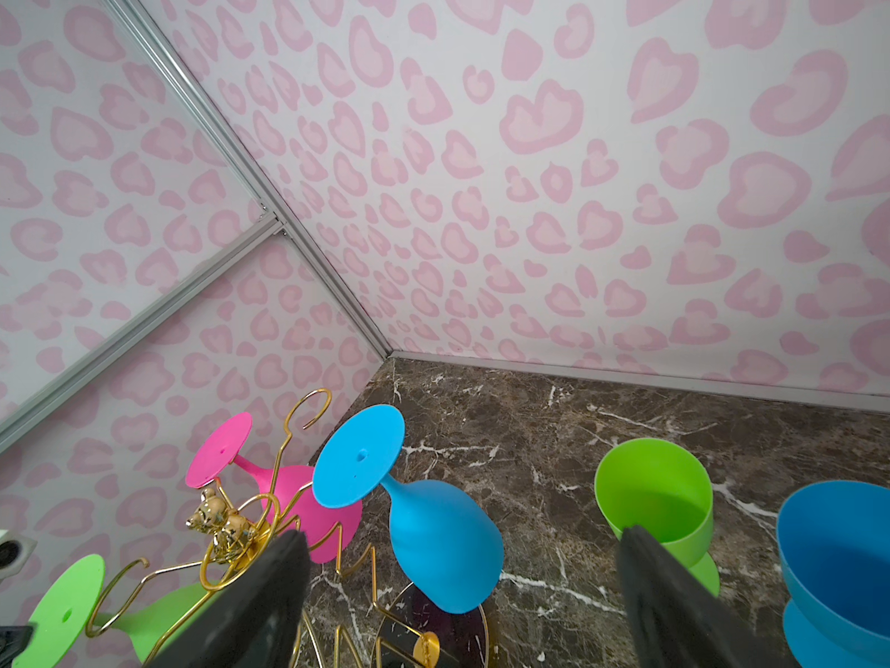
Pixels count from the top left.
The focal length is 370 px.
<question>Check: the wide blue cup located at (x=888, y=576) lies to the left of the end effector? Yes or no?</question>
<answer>No</answer>
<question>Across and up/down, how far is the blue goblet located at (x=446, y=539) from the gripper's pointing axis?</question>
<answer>Left 0.8 cm, down 17.2 cm</answer>
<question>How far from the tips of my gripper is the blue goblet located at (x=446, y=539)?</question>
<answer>21.6 cm</answer>
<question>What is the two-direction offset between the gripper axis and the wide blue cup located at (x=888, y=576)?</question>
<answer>Right 28.6 cm, down 15.7 cm</answer>
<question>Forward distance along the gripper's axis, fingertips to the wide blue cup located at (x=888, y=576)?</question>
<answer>8.9 cm</answer>
